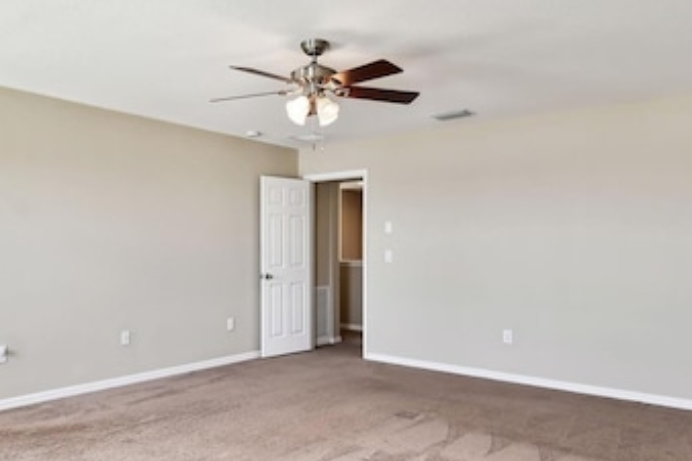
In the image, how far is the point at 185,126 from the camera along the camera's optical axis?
5791 mm

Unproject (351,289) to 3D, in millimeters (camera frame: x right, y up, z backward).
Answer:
(26, -907, -9075)

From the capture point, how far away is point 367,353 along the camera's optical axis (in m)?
6.71

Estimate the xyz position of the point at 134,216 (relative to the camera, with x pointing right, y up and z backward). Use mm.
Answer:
(-1991, 135, -5276)

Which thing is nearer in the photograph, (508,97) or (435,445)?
(435,445)

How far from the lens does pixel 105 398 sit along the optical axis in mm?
4654

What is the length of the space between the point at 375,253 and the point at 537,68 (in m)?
2.94

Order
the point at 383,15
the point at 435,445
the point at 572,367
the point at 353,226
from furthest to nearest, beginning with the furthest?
the point at 353,226 > the point at 572,367 > the point at 435,445 > the point at 383,15

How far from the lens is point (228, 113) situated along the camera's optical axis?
531cm

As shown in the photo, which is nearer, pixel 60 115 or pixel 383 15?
pixel 383 15

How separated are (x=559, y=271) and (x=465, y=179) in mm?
1245

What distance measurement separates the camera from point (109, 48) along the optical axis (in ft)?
11.6

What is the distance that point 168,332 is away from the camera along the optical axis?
559 centimetres

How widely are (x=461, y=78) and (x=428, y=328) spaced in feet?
9.28

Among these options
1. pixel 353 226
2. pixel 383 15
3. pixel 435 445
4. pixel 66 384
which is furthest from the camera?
pixel 353 226

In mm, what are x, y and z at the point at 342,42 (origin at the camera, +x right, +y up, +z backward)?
(-40, 1121, -3568)

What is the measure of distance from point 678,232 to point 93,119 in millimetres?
4930

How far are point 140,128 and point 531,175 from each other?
12.1ft

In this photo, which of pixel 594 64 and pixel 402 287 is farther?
pixel 402 287

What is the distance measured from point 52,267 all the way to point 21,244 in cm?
32

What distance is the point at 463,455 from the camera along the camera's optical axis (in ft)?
12.3

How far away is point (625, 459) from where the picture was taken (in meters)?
3.83

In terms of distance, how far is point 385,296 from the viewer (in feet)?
21.7
